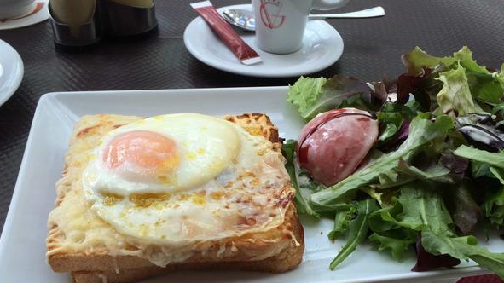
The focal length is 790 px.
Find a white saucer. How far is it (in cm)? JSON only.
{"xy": [272, 64], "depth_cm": 55.0}
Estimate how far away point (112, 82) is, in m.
0.524
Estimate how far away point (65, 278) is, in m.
0.384
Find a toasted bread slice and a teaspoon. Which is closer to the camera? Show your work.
Toasted bread slice: at (126, 259), depth ≈ 38.1 cm
Teaspoon: at (249, 19), depth ≈ 59.2 cm
Comparison: 38.1 < 59.2
Answer: toasted bread slice
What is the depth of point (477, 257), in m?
0.390
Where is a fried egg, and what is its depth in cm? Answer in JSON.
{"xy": [184, 180], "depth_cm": 40.6}
